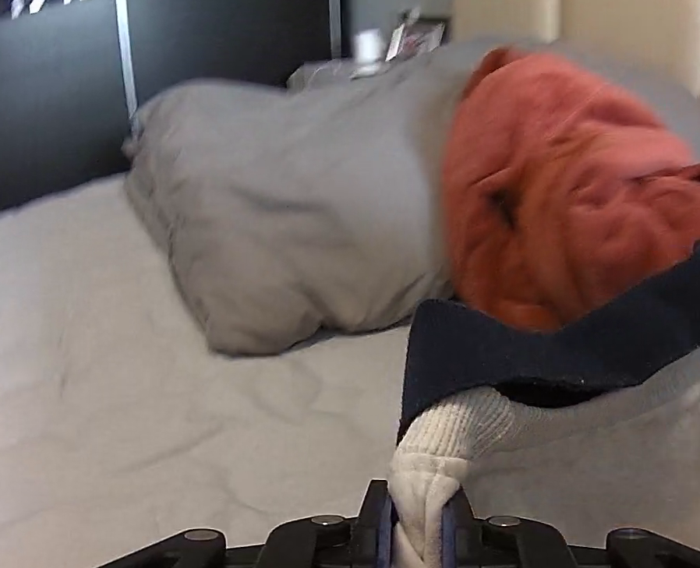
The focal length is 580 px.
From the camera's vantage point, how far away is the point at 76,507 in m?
0.462

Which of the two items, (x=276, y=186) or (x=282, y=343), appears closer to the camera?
(x=282, y=343)

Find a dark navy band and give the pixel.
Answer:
(573, 343)

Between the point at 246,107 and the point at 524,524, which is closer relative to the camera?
the point at 524,524

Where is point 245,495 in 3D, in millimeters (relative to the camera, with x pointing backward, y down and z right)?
(-468, 176, -92)

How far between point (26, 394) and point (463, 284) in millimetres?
536

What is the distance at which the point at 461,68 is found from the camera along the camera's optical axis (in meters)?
0.984

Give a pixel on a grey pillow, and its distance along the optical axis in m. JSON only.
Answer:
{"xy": [277, 210], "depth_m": 0.783}

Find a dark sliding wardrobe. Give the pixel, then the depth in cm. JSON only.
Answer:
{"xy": [51, 31], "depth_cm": 191.4}

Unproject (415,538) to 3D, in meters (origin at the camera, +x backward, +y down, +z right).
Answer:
(-0.122, 0.057, 0.014)

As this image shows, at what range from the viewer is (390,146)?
0.813m

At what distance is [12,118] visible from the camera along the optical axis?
1976 millimetres

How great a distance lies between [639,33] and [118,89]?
187.1 centimetres

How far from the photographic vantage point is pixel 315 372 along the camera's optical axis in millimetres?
620

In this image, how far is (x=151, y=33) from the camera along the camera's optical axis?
6.904 feet

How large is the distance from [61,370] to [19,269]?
16.37 inches

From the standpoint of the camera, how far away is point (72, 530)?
0.437 m

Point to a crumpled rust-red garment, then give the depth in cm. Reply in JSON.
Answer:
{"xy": [573, 202], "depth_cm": 52.1}

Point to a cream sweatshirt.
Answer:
(635,460)

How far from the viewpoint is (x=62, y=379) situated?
647 millimetres

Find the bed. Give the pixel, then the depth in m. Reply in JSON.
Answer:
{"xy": [27, 382], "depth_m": 0.647}

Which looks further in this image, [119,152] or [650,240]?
[119,152]

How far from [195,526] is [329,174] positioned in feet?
1.671
